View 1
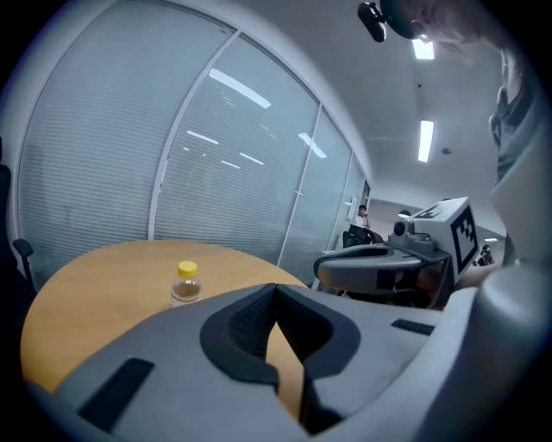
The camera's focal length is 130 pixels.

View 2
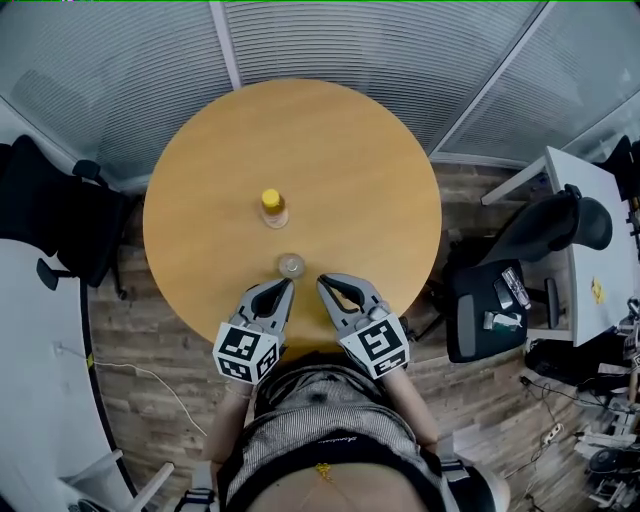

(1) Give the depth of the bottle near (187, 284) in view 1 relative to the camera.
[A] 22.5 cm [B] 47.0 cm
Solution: [A]
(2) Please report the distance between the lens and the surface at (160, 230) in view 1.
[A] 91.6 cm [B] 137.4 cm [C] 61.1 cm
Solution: [C]
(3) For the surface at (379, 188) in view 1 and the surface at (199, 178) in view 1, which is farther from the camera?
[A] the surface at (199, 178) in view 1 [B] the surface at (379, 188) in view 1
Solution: [B]
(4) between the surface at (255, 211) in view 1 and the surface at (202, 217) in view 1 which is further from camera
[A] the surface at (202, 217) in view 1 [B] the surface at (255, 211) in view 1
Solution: [B]
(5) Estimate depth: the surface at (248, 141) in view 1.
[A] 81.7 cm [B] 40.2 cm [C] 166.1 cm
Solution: [A]
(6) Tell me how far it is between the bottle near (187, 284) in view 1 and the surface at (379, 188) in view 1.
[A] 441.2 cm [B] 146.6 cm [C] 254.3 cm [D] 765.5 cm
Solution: [A]
